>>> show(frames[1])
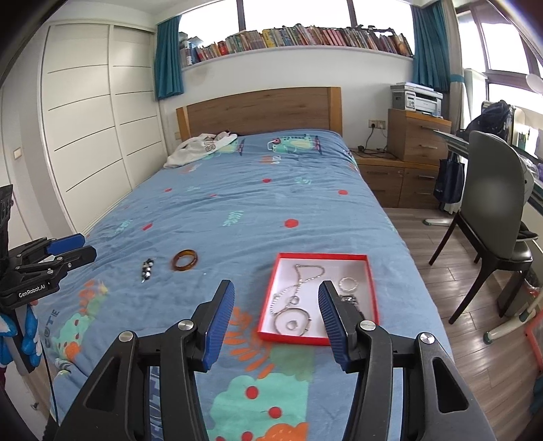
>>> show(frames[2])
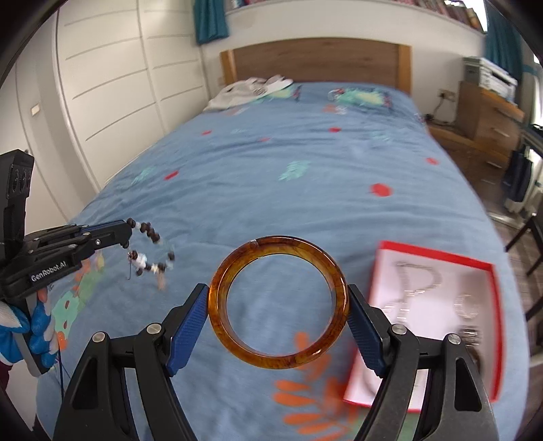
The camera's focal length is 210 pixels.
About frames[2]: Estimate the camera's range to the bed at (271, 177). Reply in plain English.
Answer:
The depth of the bed at (271, 177) is 0.46 m.
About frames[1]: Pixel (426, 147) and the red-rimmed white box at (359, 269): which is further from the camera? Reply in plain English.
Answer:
Ranking pixel (426, 147) and the red-rimmed white box at (359, 269) by depth, the farther comes out as pixel (426, 147).
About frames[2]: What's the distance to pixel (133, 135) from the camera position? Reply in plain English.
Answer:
Pixel (133, 135) has a depth from the camera of 1.08 m.
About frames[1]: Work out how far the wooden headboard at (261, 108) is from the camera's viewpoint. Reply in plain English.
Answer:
Seen from the camera, the wooden headboard at (261, 108) lies at a depth of 1.63 m.
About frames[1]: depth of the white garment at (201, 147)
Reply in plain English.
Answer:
Measured from the camera, the white garment at (201, 147) is 1.48 m away.
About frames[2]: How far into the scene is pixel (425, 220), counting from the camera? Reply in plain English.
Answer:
The camera's distance to pixel (425, 220) comes out to 0.31 m.
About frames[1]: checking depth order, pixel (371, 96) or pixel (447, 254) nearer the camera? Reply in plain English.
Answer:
Checking pixel (371, 96) against pixel (447, 254), the one with less depth is pixel (447, 254).
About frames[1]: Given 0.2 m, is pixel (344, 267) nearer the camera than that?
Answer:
no
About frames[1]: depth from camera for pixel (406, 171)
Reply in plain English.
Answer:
From where the picture was taken, pixel (406, 171) is about 1.43 m away.
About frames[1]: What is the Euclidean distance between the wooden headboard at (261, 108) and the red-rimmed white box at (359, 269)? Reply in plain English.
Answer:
Measured in 3D, the distance from the wooden headboard at (261, 108) to the red-rimmed white box at (359, 269) is 1.70 m.
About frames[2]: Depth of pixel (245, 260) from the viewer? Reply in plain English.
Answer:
Judging by eye, pixel (245, 260) is 0.12 m from the camera.
